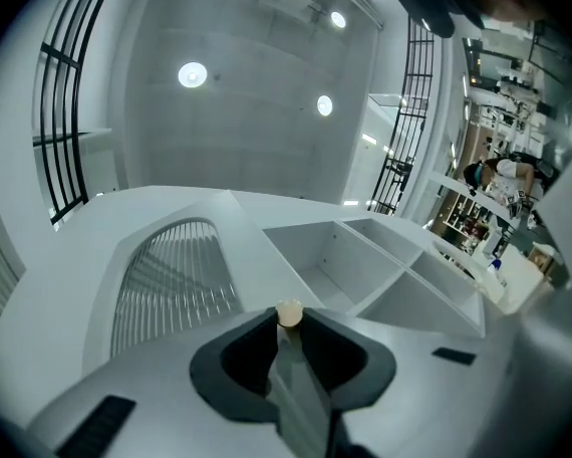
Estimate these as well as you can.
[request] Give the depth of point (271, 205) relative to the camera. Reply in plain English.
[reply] Depth: 1.39 meters.
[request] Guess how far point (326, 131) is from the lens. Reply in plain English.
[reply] I'd estimate 4.74 meters.
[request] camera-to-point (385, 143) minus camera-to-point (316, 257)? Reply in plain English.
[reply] 4.79 meters more distance.
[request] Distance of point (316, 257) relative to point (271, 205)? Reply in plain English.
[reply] About 0.85 meters, straight-line.
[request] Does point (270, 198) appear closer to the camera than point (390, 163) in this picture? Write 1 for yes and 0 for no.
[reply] 1
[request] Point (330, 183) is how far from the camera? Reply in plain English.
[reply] 5.98 meters or so.
